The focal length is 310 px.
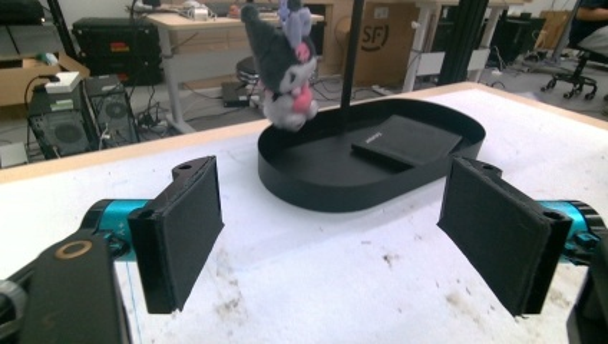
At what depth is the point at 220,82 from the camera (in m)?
2.370

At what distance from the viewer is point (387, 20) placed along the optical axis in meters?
2.503

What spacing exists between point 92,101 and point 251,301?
59.42 inches

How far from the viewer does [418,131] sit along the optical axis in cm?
40.2

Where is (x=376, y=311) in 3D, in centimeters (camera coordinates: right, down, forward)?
(4.8, 9.1, 19.9)

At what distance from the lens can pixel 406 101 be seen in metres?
0.457

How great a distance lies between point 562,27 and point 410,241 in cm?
458.1

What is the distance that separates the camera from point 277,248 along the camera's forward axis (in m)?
0.244

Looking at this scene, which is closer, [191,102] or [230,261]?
[230,261]

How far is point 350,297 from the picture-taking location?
0.208 m

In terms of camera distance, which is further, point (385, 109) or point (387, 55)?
point (387, 55)

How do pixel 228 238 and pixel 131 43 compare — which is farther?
pixel 131 43

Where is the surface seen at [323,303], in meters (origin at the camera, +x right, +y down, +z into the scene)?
(0.014, 0.087, 0.204)

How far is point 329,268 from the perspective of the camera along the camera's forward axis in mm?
229

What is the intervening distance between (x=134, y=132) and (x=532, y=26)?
13.756 ft

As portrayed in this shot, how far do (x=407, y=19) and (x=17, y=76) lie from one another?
267.3 cm

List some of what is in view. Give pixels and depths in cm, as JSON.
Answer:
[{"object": "toy", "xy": [283, 68], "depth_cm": 31.5}]

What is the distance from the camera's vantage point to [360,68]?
2.676 m
